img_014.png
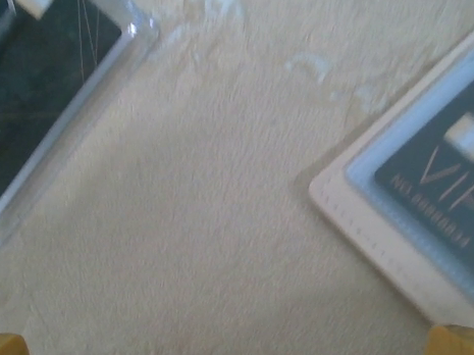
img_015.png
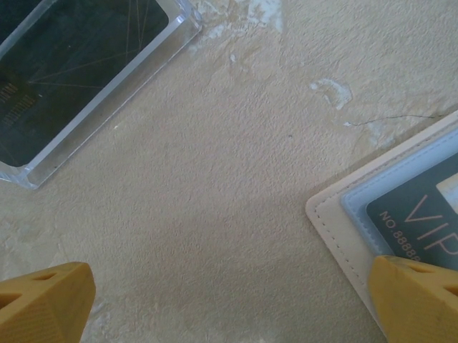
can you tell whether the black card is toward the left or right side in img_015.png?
right
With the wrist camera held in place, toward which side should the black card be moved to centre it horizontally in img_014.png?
right
